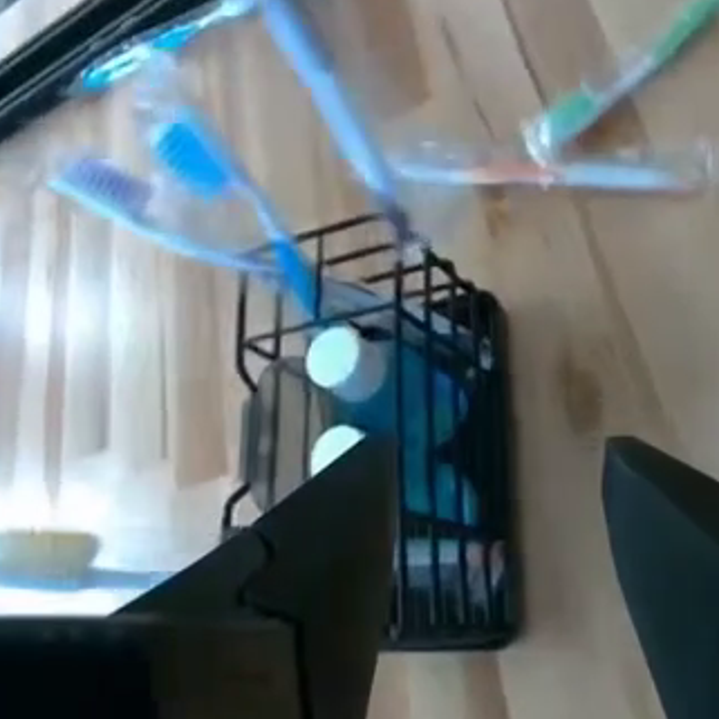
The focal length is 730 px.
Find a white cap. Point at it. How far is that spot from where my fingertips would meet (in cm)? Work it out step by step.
Where the fingertips would meet: at (508, 480), depth: about 11.0 cm
White cap: at (343, 357), depth: about 25.2 cm
Ahead = object depth - fingertip depth = 25.2 - 11.0 = 14.2 cm
Right of the fingertips: about -4.4 cm
Down from the fingertips: about -1.8 cm
Total distance = sqrt(ahead^2 + right^2 + down^2) = sqrt(14.2^2 + (-4.4)^2 + (-1.8)^2) = 15.0 cm
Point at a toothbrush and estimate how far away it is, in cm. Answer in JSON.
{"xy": [587, 101], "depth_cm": 34.7}
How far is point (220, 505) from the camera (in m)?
0.39
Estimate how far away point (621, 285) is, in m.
0.32
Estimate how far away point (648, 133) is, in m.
0.34
